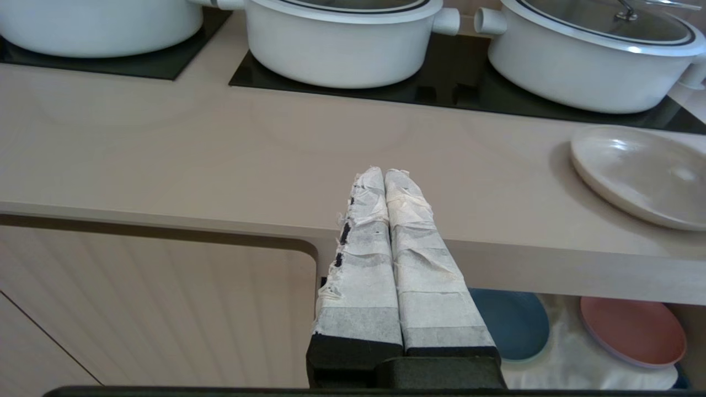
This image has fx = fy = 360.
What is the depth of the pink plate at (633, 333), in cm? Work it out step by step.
Real size ~ 19.4 cm
Edge pixels: (588, 330), (685, 337)
Apparent size = sqrt((685 - 588)**2 + (337 - 330)**2) = 97 px
Distance from the camera = focal length * real size / apparent size = 360 * 19.4 / 97 = 72.0 cm
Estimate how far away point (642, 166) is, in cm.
50.8
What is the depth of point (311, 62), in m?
0.534
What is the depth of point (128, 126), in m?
0.451
